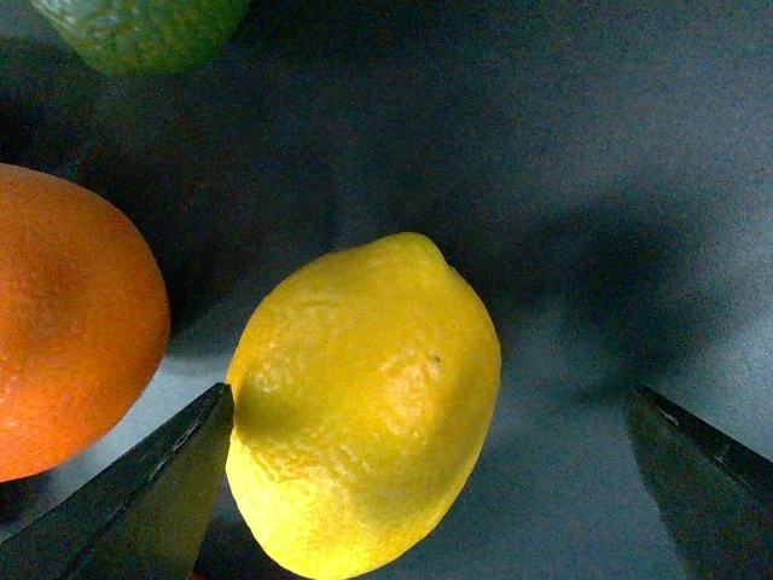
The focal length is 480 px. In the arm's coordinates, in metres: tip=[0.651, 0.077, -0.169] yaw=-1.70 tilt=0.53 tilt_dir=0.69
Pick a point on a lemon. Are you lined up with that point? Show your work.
Lemon: pixel (361, 405)
Spot straight below the gripper: (424, 403)
Error right in the image ≈ -0.009 m
Error up in the image ≈ 0.003 m
Image right, in the arm's axes = (cos(yaw), sin(yaw)) = (cos(-1.70), sin(-1.70)) = (-0.129, -0.992)
Image up, in the arm's axes = (-sin(yaw), cos(yaw)) = (0.992, -0.129)
Move = error right · image right + error up · image up = -0.009 · (-0.129, -0.992) + 0.003 · (0.992, -0.129) = (0.004, 0.009) m
New position = tip + move = (0.651, 0.077) + (0.004, 0.009) = (0.655, 0.086) m
Distance to move = √(0.004² + 0.009²) = 0.010 m
Lined up (within 0.02 m)? 0.010 < 0.02, so yes
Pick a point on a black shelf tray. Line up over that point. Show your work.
Black shelf tray: pixel (579, 183)
Spot straight below the gripper: (424, 403)
Error right in the image ≈ 0.025 m
Error up in the image ≈ 0.049 m
Image right, in the arm's axes = (cos(yaw), sin(yaw)) = (cos(-1.70), sin(-1.70)) = (-0.129, -0.992)
Image up, in the arm's axes = (-sin(yaw), cos(yaw)) = (0.992, -0.129)
Move = error right · image right + error up · image up = 0.025 · (-0.129, -0.992) + 0.049 · (0.992, -0.129) = (0.045, -0.031) m
New position = tip + move = (0.651, 0.077) + (0.045, -0.031) = (0.696, 0.046) m
Distance to move = √(0.045² + (-0.031)²) = 0.055 m
Already lined up (within 0.02 m)? 0.055 ≥ 0.02, so no
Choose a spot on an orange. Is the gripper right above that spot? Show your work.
Orange: pixel (62, 328)
Spot straight below the gripper: (424, 403)
Error right in the image ≈ -0.091 m
Error up in the image ≈ 0.009 m
Image right, in the arm's axes = (cos(yaw), sin(yaw)) = (cos(-1.70), sin(-1.70)) = (-0.129, -0.992)
Image up, in the arm's axes = (-sin(yaw), cos(yaw)) = (0.992, -0.129)
Move = error right · image right + error up · image up = -0.091 · (-0.129, -0.992) + 0.009 · (0.992, -0.129) = (0.021, 0.089) m
New position = tip + move = (0.651, 0.077) + (0.021, 0.089) = (0.672, 0.166) m
Distance to move = √(0.021² + 0.089²) = 0.091 m
Lined up (within 0.02 m)? 0.091 ≥ 0.02, so no
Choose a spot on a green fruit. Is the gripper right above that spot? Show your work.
Green fruit: pixel (134, 29)
Spot straight below the gripper: (424, 403)
Error right in the image ≈ -0.072 m
Error up in the image ≈ 0.079 m
Image right, in the arm's axes = (cos(yaw), sin(yaw)) = (cos(-1.70), sin(-1.70)) = (-0.129, -0.992)
Image up, in the arm's axes = (-sin(yaw), cos(yaw)) = (0.992, -0.129)
Move = error right · image right + error up · image up = -0.072 · (-0.129, -0.992) + 0.079 · (0.992, -0.129) = (0.088, 0.061) m
New position = tip + move = (0.651, 0.077) + (0.088, 0.061) = (0.739, 0.138) m
Distance to move = √(0.088² + 0.061²) = 0.107 m
Lined up (within 0.02 m)? 0.107 ≥ 0.02, so no
